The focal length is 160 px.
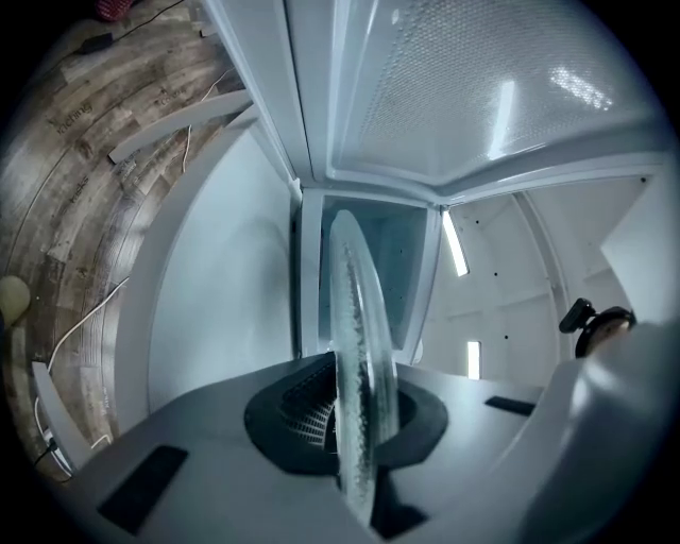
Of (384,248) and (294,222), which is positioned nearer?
(294,222)

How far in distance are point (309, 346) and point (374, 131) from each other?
31.5 cm

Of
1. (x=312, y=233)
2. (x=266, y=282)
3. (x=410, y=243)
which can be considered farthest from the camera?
(x=410, y=243)

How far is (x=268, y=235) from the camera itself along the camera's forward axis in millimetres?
163

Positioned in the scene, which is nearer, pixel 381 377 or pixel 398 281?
pixel 381 377

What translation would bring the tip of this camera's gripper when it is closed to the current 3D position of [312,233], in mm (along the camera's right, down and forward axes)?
(-53, -112, 123)

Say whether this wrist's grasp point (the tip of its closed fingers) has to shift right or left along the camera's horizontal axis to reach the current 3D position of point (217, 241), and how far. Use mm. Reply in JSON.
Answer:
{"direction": "left", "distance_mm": 81}

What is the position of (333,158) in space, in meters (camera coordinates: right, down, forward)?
(-0.010, -0.119, 0.147)

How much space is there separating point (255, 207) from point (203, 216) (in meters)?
0.068

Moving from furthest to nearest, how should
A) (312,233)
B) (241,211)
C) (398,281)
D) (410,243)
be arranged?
(398,281), (410,243), (312,233), (241,211)

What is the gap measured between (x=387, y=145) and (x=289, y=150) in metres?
0.086

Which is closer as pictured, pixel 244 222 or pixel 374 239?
pixel 244 222

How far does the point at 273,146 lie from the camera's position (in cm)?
10.5

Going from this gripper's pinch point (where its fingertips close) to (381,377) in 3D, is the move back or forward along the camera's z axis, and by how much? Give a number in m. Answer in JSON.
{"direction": "back", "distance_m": 0.040}

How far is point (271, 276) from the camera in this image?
183 millimetres

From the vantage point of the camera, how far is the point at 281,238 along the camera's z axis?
0.680ft

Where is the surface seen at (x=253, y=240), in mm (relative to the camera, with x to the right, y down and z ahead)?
(-78, -28, 128)

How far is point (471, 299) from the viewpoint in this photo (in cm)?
273.6

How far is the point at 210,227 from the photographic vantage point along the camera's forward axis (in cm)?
7.1

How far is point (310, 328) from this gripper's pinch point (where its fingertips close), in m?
0.174

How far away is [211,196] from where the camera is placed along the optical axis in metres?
0.066

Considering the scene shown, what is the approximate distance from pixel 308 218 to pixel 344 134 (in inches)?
5.32

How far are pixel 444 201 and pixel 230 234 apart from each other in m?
0.272

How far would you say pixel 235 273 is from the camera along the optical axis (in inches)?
4.07

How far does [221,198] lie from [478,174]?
22.8 cm

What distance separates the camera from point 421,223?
26.4cm

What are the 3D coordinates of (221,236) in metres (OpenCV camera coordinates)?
(-0.073, -0.022, 0.082)
